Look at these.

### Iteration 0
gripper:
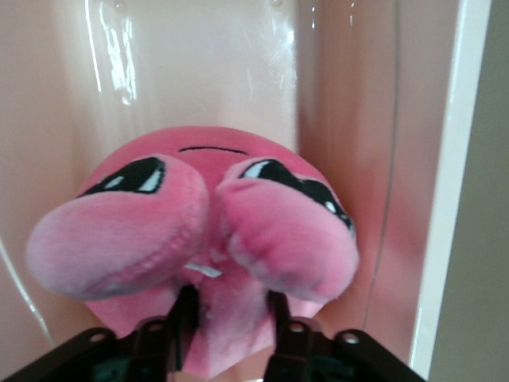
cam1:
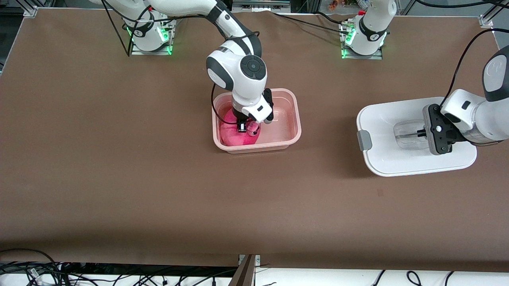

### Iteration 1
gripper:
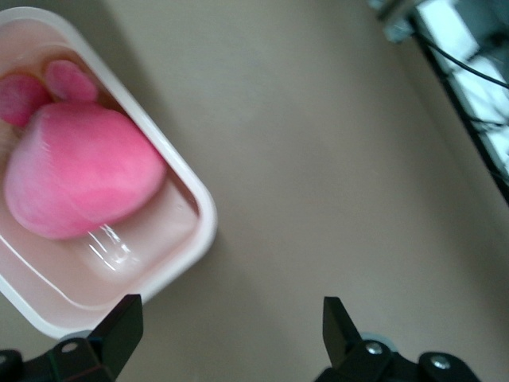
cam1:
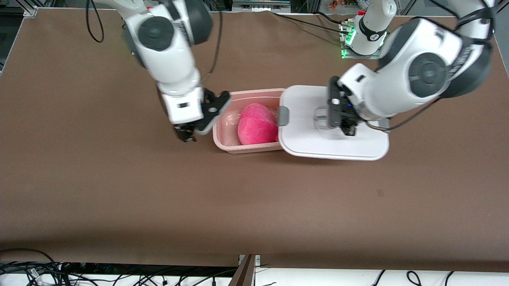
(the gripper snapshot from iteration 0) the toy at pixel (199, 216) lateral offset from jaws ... left 1.2 cm
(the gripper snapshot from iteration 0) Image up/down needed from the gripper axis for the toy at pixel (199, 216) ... up
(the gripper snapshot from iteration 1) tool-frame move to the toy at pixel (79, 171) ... left 17.5 cm, up 6.3 cm, forward 17.0 cm
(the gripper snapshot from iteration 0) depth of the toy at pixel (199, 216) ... 11.8 cm
